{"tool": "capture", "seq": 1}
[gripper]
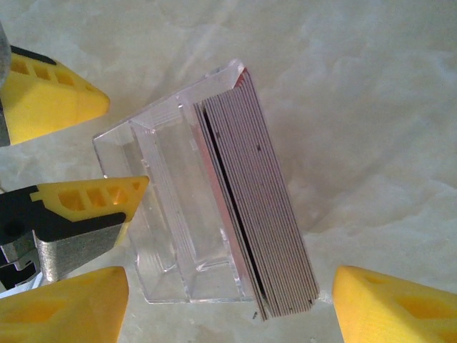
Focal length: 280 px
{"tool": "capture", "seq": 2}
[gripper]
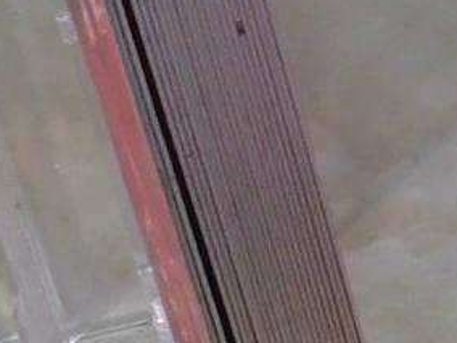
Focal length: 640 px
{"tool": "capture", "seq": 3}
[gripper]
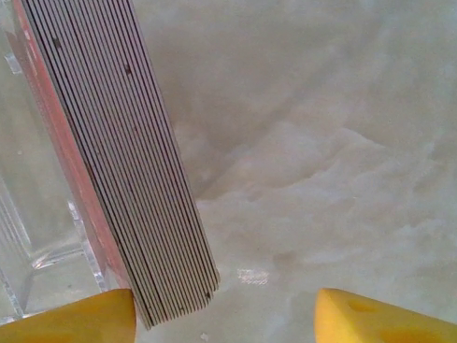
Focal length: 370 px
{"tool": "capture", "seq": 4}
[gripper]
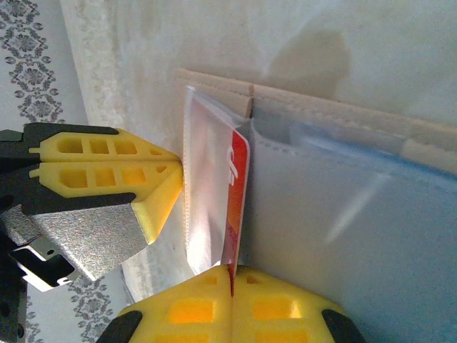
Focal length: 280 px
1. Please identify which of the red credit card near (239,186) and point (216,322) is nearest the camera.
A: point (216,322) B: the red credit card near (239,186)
A: point (216,322)
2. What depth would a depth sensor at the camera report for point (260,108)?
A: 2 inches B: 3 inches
B: 3 inches
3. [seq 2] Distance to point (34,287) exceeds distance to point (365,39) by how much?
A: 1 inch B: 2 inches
A: 1 inch
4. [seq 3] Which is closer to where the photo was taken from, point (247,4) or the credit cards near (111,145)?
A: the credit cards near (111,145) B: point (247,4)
A: the credit cards near (111,145)
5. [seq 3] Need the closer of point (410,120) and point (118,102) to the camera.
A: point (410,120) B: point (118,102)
B: point (118,102)
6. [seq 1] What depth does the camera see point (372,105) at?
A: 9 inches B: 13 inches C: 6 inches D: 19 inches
C: 6 inches
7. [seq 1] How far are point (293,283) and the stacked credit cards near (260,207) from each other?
1 inch
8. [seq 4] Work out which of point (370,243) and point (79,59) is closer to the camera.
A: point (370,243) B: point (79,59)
A: point (370,243)
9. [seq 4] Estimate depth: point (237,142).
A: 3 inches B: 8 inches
A: 3 inches
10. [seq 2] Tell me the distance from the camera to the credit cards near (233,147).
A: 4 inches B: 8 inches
A: 4 inches
